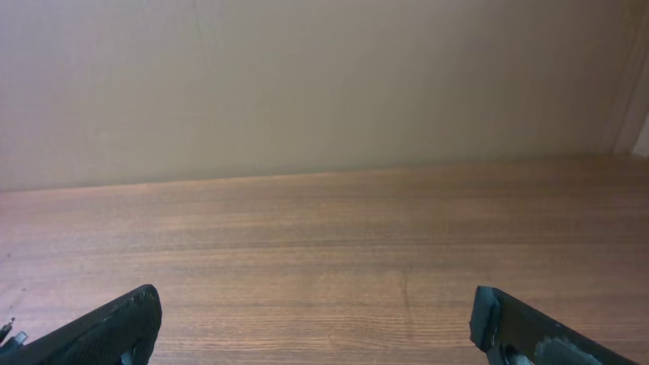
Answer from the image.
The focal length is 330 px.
(1) What's the depth to the spot at pixel (x=94, y=263)? Round it. Tell me briefly.
Solution: The depth at the spot at pixel (x=94, y=263) is 17 in.
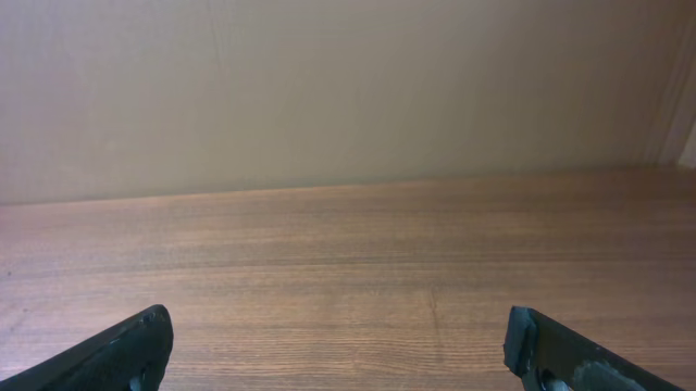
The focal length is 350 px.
(2) What's the depth to the spot at pixel (x=410, y=167)? Round it. Tell me briefly.
Solution: The depth at the spot at pixel (x=410, y=167) is 25 in.
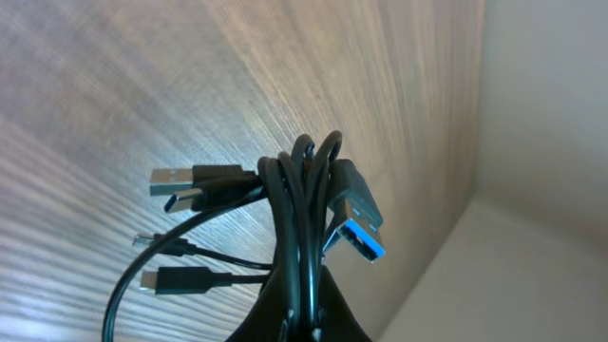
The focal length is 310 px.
(3) What's the depth to the spot at pixel (x=416, y=95)? Round it. Tell me briefly.
Solution: The depth at the spot at pixel (x=416, y=95) is 17 in.
